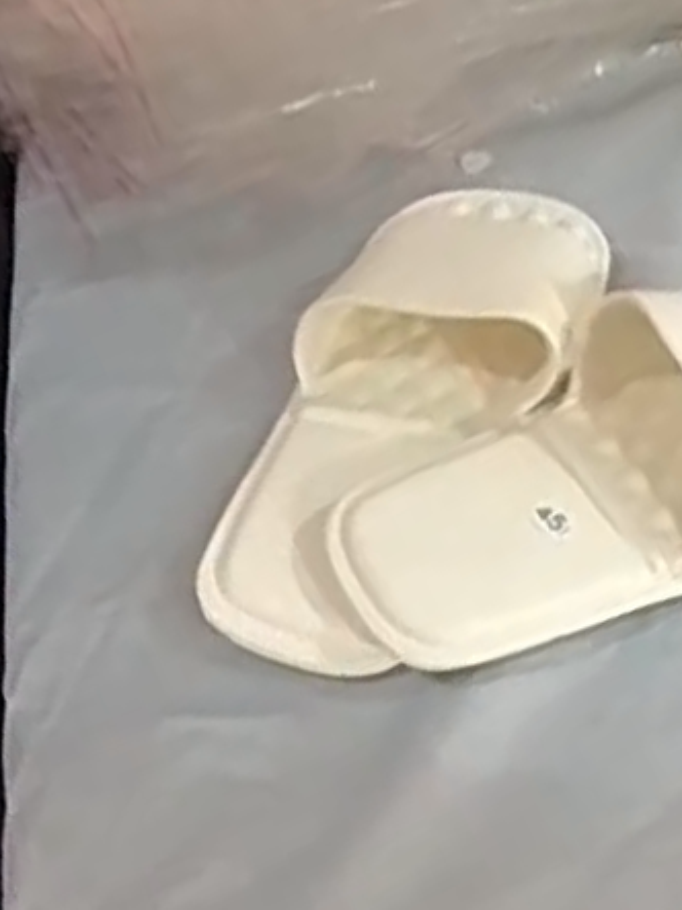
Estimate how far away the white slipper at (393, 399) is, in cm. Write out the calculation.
Edge pixels: (520, 192), (254, 652)
True span parallel to the image plane ≈ 19.4 cm
Span in pixels = √((520 - 254)² + (652 - 192)²) = 531 px
Focal length ≈ 1320 px
Depth = focal length · true span / span in pixels = 1320 · 19.4 / 531 = 48.2 cm
